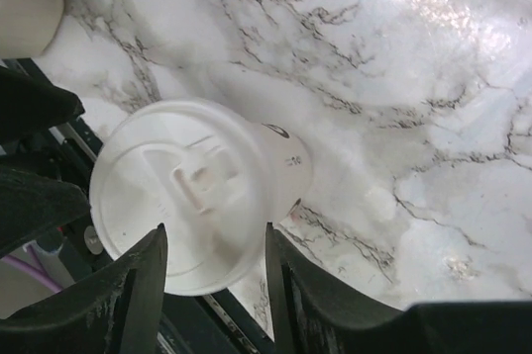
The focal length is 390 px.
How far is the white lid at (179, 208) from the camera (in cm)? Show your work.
Actual span ≈ 8.2 cm
Edge pixels: (174, 101), (184, 295)
Apparent span = sqrt((184 - 174)^2 + (295 - 101)^2) = 194 px
Depth = focal length * actual span / apparent span = 390 * 8.2 / 194 = 16.5 cm
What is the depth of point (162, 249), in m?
0.14
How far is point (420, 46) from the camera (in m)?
0.21
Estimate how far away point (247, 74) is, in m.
0.27
